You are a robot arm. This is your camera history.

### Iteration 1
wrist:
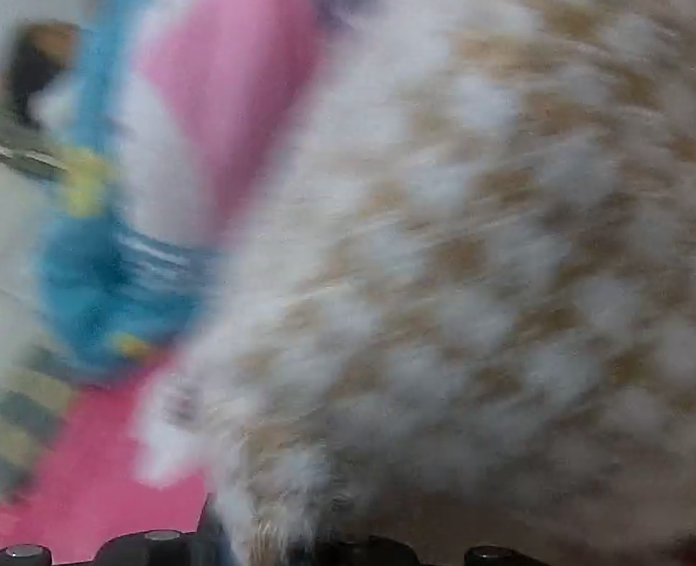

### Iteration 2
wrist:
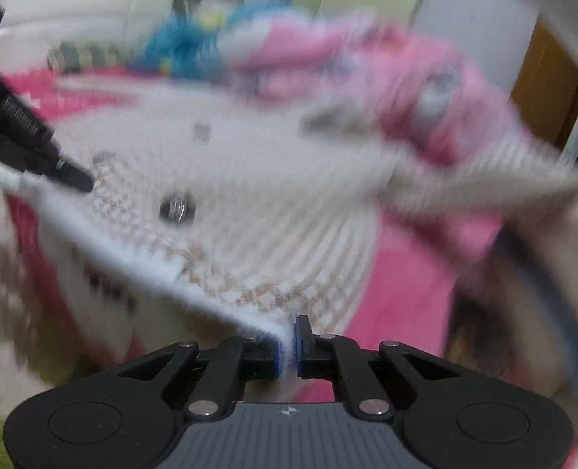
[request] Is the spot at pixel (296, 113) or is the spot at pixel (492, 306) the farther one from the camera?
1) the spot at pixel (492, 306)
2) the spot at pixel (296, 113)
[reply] 2) the spot at pixel (296, 113)
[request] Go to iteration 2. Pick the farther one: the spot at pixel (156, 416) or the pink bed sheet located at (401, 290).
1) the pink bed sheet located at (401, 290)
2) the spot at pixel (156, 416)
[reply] 1) the pink bed sheet located at (401, 290)
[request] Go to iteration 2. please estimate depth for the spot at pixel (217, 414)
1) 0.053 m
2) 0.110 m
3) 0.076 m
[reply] 1) 0.053 m
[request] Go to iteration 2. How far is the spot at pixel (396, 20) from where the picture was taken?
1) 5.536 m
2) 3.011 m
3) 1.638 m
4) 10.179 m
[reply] 3) 1.638 m
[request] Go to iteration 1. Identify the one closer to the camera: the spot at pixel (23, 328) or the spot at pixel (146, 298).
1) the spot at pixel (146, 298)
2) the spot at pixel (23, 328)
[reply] 1) the spot at pixel (146, 298)
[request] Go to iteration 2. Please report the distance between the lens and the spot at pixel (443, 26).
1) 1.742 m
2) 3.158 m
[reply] 1) 1.742 m
